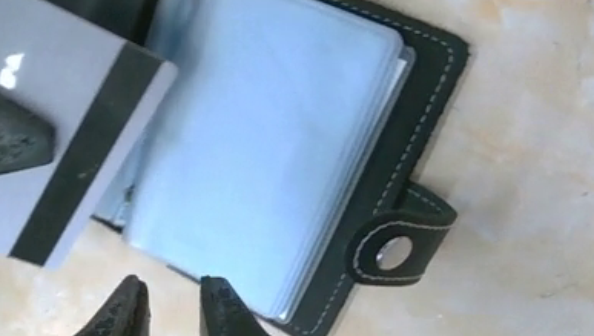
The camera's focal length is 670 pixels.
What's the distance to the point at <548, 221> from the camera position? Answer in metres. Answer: Roughly 0.191 m from the viewpoint.
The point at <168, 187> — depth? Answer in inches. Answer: About 8.4 in from the camera.
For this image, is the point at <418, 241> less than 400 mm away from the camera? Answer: Yes
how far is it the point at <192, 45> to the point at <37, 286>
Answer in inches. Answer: Best guess: 4.8 in.
